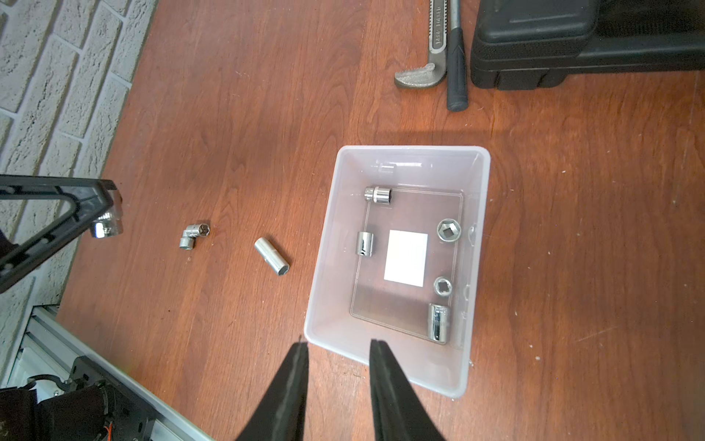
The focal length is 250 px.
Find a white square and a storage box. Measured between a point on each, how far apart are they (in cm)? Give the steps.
White square: pixel (405, 257), depth ≈ 23.4 cm
Storage box: pixel (401, 153), depth ≈ 18.8 cm
Difference across the image ≈ 8.2 cm
Depth difference = 23.4 - 18.8 = 4.6 cm
Distance = sqrt(difference across the image^2 + depth difference^2) = sqrt(8.2^2 + 4.6^2) = 9.4 cm
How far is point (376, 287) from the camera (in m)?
0.239
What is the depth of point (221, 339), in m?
0.303
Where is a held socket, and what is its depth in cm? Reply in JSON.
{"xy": [107, 226], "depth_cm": 15.2}
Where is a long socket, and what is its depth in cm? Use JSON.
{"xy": [272, 255], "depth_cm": 28.1}
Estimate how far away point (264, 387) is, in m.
0.267
